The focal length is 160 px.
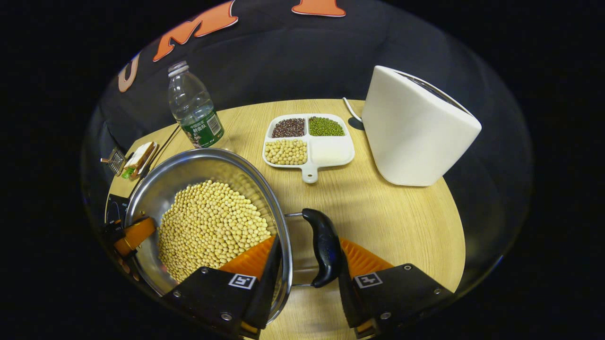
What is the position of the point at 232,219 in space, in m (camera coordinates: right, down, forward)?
(-0.080, 0.047, 0.170)

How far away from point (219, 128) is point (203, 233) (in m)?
0.172

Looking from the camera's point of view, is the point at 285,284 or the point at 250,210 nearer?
the point at 285,284

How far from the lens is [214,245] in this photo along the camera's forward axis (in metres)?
0.151

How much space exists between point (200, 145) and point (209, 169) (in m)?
0.060

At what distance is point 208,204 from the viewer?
179mm

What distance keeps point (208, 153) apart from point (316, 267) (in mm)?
196

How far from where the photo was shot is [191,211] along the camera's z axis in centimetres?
17.4

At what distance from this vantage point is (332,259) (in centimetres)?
9.8

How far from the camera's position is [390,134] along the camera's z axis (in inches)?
6.77

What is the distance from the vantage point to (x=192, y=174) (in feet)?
0.597

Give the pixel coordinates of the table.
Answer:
[402, 217]

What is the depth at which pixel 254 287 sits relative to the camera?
6.0cm

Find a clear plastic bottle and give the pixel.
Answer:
[194, 113]

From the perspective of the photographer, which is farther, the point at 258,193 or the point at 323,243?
the point at 258,193

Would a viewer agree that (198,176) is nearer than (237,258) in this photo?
No

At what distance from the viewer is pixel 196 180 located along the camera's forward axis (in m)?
0.192

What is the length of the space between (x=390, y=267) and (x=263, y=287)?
76 millimetres

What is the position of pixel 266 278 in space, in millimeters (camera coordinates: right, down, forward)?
(-19, 62, 74)
